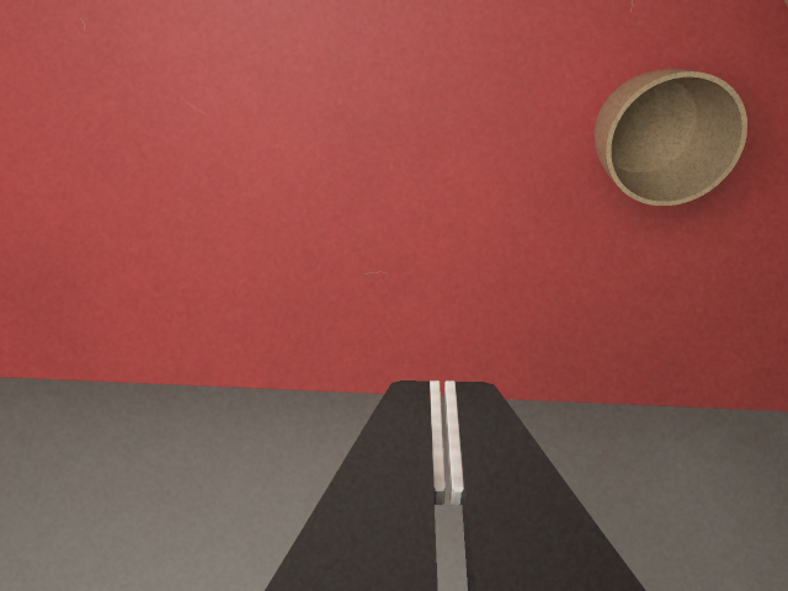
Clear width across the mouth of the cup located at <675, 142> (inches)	1.8
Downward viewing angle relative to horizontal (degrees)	63
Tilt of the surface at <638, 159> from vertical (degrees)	90
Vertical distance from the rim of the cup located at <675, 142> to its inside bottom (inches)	1.4
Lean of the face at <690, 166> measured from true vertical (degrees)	7
